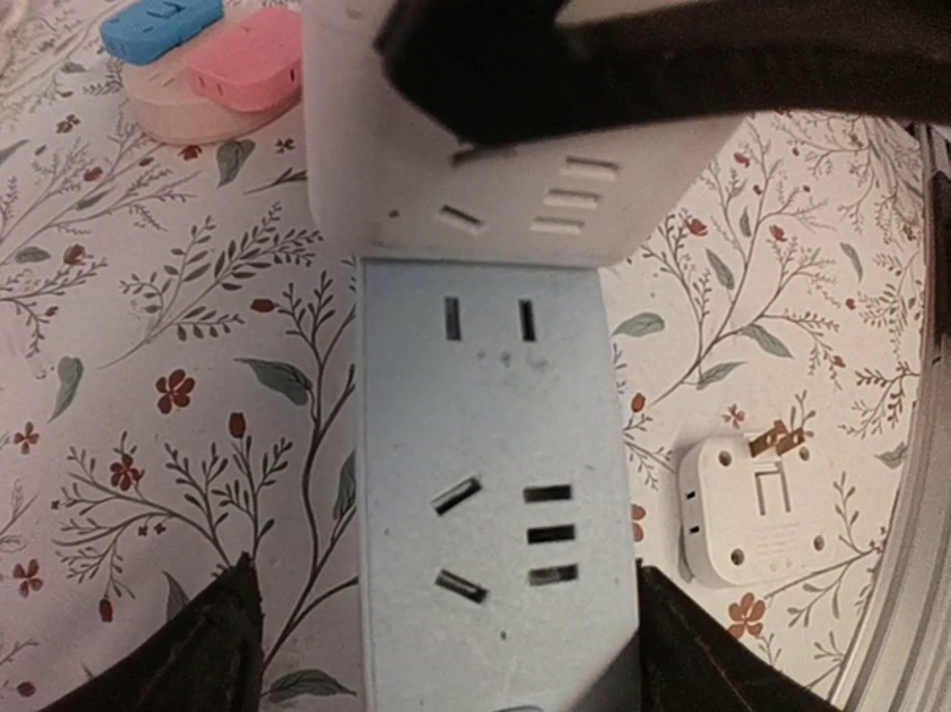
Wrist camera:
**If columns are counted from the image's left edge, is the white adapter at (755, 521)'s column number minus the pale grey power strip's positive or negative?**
positive

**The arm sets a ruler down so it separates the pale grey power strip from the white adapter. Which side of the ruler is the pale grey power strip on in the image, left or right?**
left

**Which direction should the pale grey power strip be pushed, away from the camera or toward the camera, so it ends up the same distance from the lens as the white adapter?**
away from the camera

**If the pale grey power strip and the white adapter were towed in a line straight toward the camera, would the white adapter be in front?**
no

